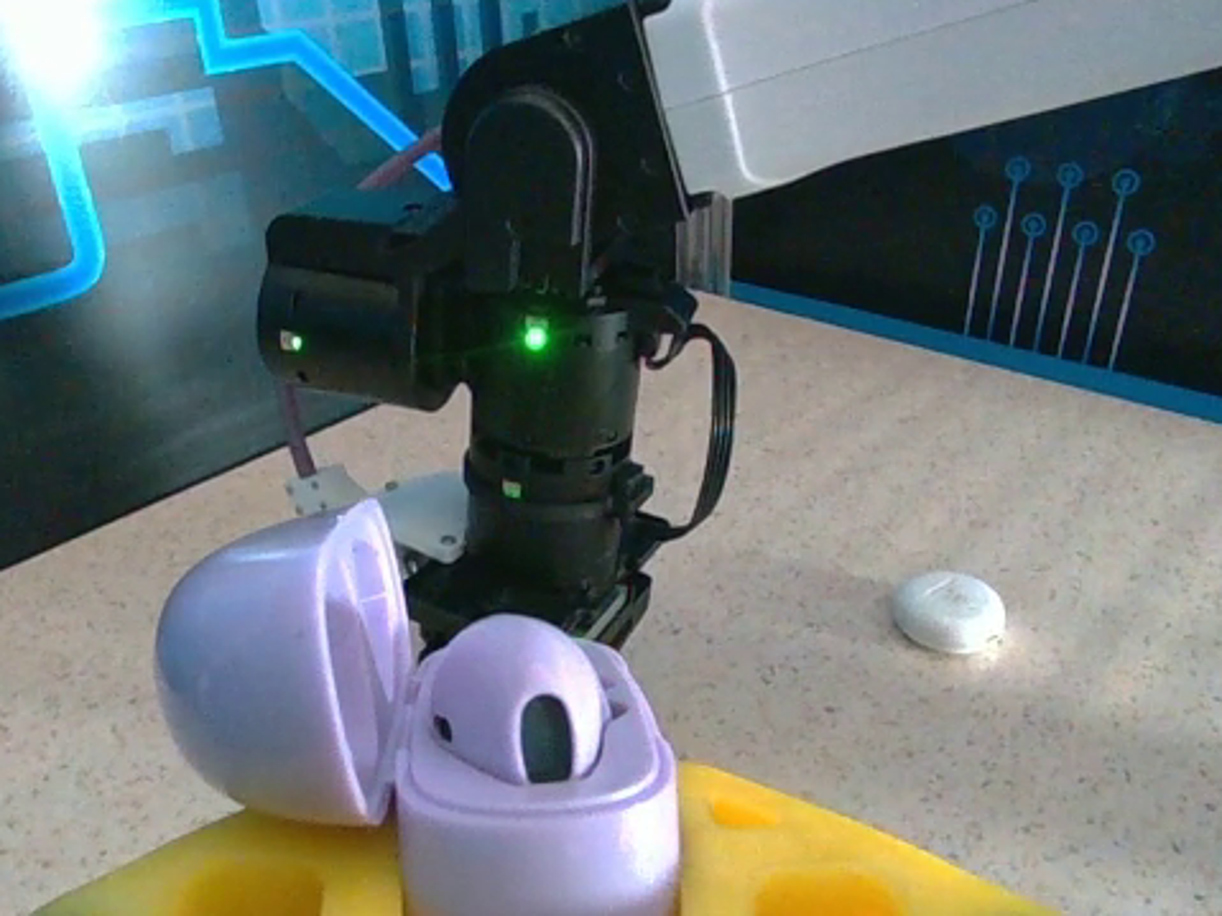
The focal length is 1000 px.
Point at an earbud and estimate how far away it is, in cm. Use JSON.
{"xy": [516, 692], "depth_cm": 6.7}
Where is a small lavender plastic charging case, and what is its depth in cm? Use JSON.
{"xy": [302, 705], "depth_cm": 6.3}
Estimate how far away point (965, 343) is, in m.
0.80
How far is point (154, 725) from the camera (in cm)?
45.6
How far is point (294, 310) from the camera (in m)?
0.33
